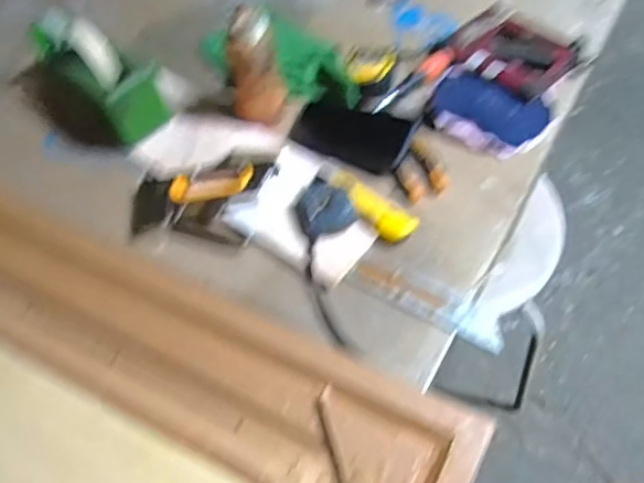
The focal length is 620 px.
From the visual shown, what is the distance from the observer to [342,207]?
29.15 inches

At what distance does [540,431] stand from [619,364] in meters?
0.255

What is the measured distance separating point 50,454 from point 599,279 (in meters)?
1.366

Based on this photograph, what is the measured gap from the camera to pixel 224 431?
607 millimetres

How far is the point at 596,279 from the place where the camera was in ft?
5.086

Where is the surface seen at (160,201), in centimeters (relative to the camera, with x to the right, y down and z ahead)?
(-20.0, -4.9, 78.2)

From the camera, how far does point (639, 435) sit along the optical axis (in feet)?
4.439

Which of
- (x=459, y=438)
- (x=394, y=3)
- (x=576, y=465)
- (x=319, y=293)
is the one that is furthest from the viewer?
(x=576, y=465)

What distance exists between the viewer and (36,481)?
59.0 centimetres

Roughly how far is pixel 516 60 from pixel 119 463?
27.59 inches

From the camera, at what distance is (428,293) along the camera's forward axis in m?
0.700

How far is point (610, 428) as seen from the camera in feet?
4.502

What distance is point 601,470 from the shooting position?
1.333 m

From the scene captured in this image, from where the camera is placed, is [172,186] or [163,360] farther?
[172,186]

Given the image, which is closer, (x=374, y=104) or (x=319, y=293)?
(x=319, y=293)

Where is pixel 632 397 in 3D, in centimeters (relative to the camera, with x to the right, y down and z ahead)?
(72.6, 36.4, 139.5)

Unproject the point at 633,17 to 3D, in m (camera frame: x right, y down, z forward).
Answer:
(1.019, -0.731, 2.009)

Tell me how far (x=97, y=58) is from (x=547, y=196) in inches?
31.06

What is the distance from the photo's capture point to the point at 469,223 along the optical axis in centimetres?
75.2

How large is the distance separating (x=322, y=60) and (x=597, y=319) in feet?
3.374

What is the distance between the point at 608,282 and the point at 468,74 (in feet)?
3.097

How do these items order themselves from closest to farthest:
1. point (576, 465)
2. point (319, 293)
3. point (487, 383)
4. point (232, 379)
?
point (232, 379) → point (319, 293) → point (576, 465) → point (487, 383)

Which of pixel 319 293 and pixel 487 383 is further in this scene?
pixel 487 383
